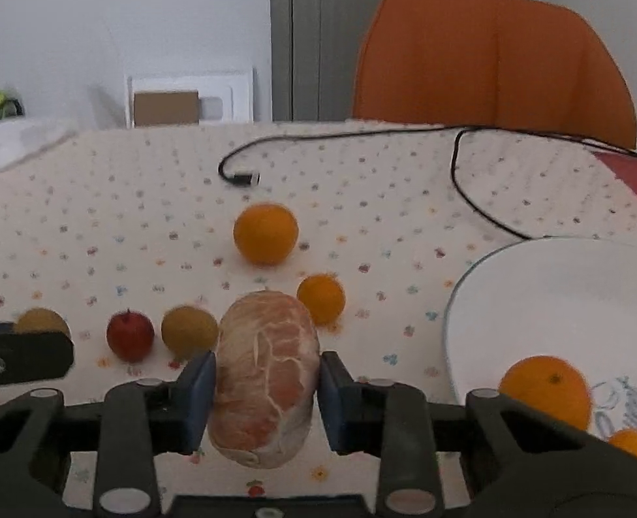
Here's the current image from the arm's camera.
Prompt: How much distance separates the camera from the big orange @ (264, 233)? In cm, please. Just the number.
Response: 28.0

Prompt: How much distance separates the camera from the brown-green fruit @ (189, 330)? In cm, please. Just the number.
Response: 21.8

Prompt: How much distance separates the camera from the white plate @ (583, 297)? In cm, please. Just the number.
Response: 24.7

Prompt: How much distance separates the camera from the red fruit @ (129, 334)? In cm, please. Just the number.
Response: 21.5

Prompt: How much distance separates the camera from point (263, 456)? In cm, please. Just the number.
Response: 12.1

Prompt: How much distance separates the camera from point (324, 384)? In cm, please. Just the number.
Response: 12.1

